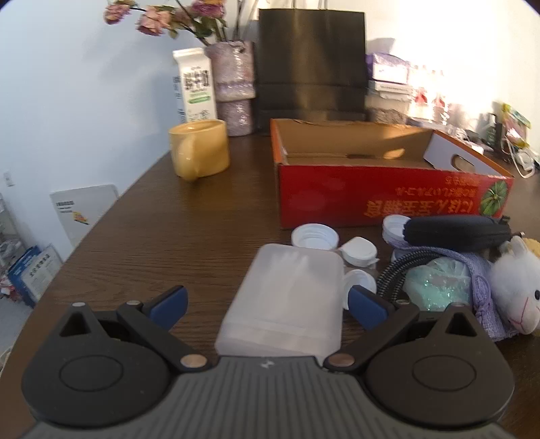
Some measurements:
Comparing the open red cardboard box at column 371, row 199 and the translucent white plastic container at column 290, row 294, the smaller distance from the camera belongs to the translucent white plastic container.
Between the black pouch at column 456, row 233 and the point at column 168, row 305, the greater distance from the camera belongs to the black pouch at column 456, row 233.
In terms of distance to the camera, between the yellow mug at column 199, row 152 and the point at column 398, row 92 the larger belongs to the point at column 398, row 92.
The camera depth at the point at column 274, row 104 is 55 cm.
Along the camera's viewing axis, the point at column 272, row 240 is 25 cm out.
